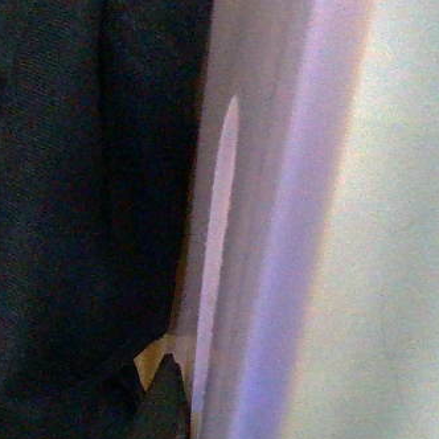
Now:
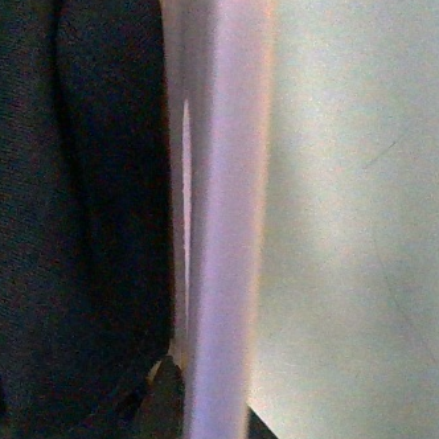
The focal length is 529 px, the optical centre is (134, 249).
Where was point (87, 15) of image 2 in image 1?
moved
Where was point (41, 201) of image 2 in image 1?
moved
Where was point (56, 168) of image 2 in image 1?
moved
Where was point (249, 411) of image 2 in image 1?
on the gripper
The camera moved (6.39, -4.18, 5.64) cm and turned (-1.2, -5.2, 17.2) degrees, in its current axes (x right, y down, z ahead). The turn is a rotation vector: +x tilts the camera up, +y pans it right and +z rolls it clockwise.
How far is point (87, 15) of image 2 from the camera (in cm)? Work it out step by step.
Match in image 1: it moved, so can't triangulate
Depth ~ 10.8 cm
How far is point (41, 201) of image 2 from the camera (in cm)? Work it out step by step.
Match in image 1: it moved, so can't triangulate
Depth ~ 10.3 cm
